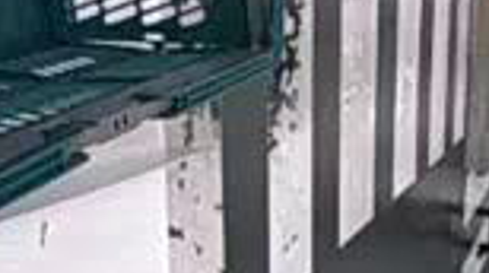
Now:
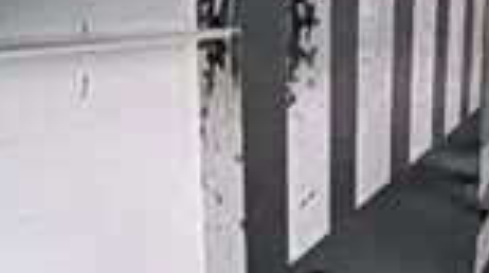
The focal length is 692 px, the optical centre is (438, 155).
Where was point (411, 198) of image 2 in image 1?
[395, 233]
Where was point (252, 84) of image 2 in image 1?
[232, 131]
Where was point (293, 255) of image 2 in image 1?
out of view
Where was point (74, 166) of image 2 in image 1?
out of view
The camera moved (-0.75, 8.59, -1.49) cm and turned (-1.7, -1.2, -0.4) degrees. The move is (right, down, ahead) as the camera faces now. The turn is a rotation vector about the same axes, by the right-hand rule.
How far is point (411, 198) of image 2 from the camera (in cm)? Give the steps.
Match in image 1: (395, 233)
Lens distortion: small
Without the rotation = (395, 233) rotated by (1.7, 1.2, 0.4) degrees = (409, 212)
Disparity in y = 212 − 198 = 14 px
Pixels from centre = 212 − 155 = 57 px
Depth = (focal length × move down − pixels from centre × move ahead) / disparity = (692 × 8.59 − 57 × (-1.49)) / 14 = (5944.28 − (-84.93)) / 14 = 6029.21 / 14 = 430.7 cm
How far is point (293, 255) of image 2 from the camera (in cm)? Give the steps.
Match in image 1: out of view, so can't triangulate
Depth by eye ≈ 269.9 cm
